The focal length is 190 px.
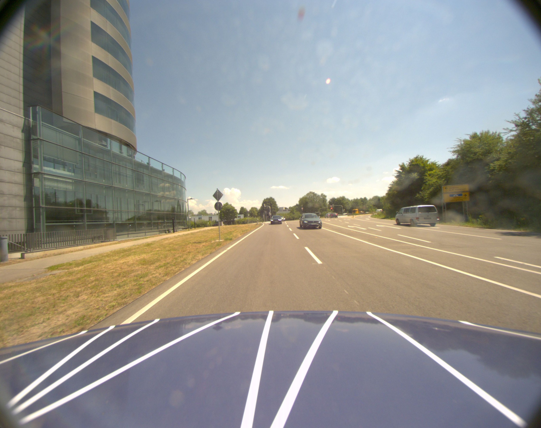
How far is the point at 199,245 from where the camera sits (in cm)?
1192

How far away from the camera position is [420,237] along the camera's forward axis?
433 inches

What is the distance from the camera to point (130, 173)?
20481 mm

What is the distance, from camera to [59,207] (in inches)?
518

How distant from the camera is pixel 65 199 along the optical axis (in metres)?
13.6

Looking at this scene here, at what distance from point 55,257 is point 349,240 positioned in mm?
16958

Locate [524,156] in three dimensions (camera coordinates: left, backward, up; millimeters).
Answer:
(-18994, -14252, 4458)

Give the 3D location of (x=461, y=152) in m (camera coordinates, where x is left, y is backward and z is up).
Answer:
(-23.53, -23.47, 7.78)

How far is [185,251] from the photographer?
990 cm

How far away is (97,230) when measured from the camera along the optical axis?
1639 cm

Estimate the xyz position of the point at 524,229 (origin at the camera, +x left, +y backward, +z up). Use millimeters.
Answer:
(-16138, -12120, -870)

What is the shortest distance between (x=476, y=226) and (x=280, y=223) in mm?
22105

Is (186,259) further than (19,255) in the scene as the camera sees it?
No

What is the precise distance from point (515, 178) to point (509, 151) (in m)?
2.43

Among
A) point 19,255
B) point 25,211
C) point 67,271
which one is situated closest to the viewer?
point 67,271

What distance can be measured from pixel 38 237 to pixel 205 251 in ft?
32.0

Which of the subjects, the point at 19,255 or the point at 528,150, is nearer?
the point at 19,255

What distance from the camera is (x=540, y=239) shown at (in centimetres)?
219

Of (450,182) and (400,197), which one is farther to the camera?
(400,197)

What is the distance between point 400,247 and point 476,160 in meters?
23.2

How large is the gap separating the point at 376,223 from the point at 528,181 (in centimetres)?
1233

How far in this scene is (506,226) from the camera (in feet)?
46.2

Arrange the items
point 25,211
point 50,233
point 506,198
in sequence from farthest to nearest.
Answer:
point 506,198, point 50,233, point 25,211
